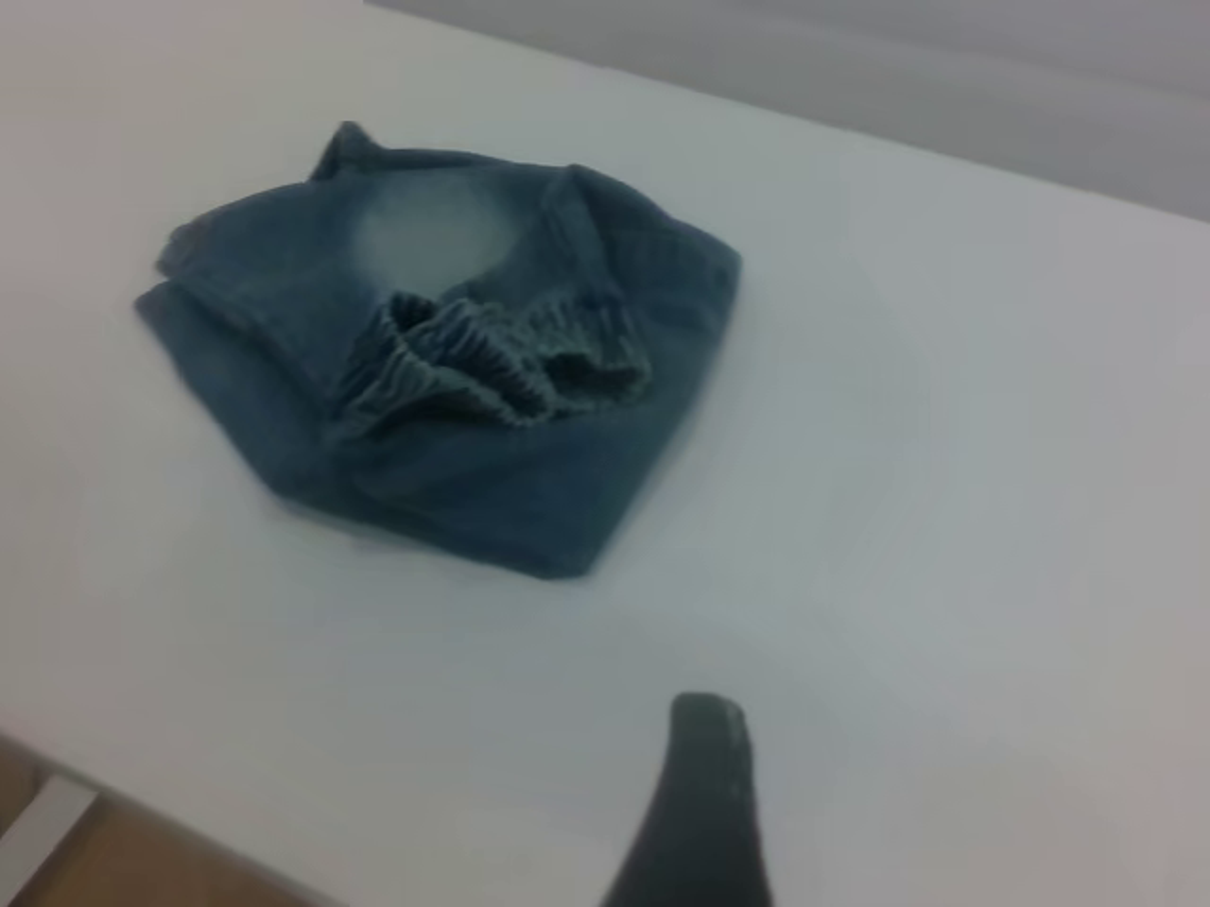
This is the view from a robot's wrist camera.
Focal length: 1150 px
the denim at pixel <450, 348> broader than 20 inches
Return a boolean. -> false
From the camera, how far is the denim at pixel <450, 348>? Answer in a sentence. -> The camera depth at the denim at pixel <450, 348> is 19.5 inches.
